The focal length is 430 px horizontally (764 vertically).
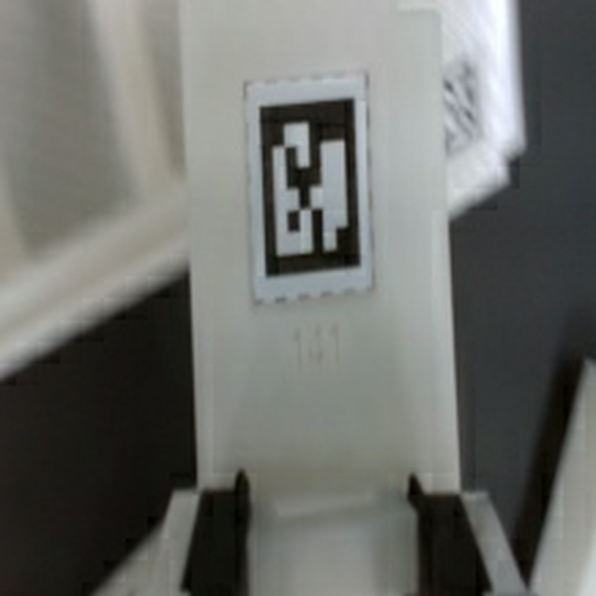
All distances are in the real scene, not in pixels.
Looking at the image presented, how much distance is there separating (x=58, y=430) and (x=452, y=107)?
0.195 meters

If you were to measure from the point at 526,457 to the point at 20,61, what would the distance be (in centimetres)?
26.7

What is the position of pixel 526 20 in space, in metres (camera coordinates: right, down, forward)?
(0.102, -0.070, 0.191)

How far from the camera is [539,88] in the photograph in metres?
0.199

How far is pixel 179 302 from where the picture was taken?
0.196 meters

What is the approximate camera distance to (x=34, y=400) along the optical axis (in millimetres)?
196

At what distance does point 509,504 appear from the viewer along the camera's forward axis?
0.248 meters

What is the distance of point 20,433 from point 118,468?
0.043m

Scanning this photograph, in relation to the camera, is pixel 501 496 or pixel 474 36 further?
pixel 501 496

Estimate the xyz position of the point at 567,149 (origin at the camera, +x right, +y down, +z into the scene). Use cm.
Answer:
(13.0, -4.1, 20.7)

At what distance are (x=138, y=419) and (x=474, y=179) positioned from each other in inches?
6.61

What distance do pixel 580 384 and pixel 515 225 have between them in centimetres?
7.3

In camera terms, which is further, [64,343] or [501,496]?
[501,496]

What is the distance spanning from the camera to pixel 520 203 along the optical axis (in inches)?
8.26

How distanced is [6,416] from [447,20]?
215 mm

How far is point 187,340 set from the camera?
201 mm

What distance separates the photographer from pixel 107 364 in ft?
0.649

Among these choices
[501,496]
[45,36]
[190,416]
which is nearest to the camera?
[45,36]

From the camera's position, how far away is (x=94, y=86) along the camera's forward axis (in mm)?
173

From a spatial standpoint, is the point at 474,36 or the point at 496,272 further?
the point at 496,272

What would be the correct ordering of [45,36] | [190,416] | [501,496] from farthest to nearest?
1. [501,496]
2. [190,416]
3. [45,36]

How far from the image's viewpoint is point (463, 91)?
0.612ft

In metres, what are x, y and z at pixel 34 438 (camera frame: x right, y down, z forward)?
(-0.120, 0.036, 0.200)
